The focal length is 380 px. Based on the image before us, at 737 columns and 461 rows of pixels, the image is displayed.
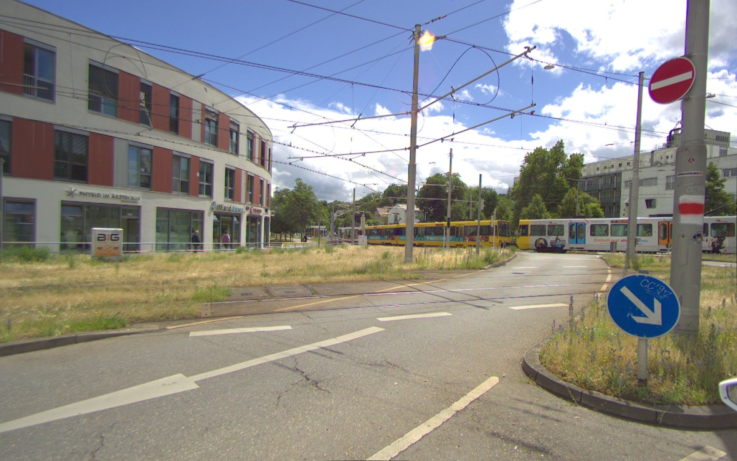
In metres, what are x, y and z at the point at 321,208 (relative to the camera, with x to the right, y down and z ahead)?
(-5.94, -2.90, 44.88)

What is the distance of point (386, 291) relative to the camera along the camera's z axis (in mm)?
9276

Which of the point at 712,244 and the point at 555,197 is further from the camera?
the point at 555,197

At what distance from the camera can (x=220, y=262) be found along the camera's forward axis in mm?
15250

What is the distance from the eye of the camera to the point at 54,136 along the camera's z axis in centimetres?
2043

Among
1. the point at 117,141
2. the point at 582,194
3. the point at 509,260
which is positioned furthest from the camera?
the point at 582,194

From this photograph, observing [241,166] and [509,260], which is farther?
[241,166]

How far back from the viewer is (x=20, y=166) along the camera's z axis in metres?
19.3

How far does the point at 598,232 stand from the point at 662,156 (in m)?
49.7

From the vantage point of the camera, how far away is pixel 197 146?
94.1 feet

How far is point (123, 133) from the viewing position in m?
23.5

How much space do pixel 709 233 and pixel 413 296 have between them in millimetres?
37001

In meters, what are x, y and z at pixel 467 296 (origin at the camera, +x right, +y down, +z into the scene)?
(2.22, 1.39, 8.69)

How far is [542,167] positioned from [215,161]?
218 ft

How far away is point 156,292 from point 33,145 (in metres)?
18.0

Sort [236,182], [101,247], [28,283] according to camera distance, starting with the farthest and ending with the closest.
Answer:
1. [236,182]
2. [101,247]
3. [28,283]

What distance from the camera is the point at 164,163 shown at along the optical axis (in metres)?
26.1

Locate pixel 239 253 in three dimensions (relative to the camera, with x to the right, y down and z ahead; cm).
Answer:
(-716, 106, 2055)

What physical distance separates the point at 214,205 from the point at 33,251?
1598 cm

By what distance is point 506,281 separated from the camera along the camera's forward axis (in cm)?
1145

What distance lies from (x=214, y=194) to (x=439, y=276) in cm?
2406

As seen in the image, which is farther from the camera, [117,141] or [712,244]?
[712,244]

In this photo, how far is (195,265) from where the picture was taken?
1440cm
